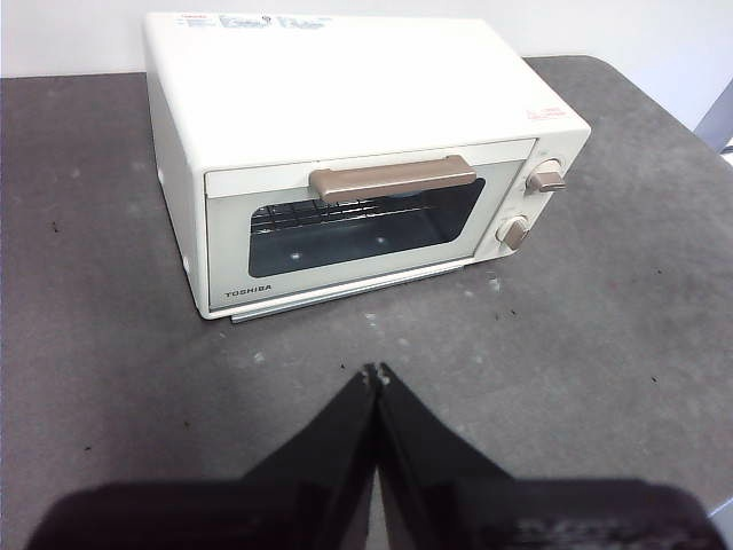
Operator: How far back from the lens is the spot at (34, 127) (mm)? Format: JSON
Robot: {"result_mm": 620}
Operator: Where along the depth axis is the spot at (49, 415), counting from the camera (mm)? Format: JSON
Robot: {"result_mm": 419}
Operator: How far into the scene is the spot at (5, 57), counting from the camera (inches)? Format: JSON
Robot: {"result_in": 25.3}
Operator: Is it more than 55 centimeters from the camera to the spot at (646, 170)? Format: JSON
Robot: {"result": true}
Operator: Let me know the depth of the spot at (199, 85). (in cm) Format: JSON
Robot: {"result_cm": 39.5}
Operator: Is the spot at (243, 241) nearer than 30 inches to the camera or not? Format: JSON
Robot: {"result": true}
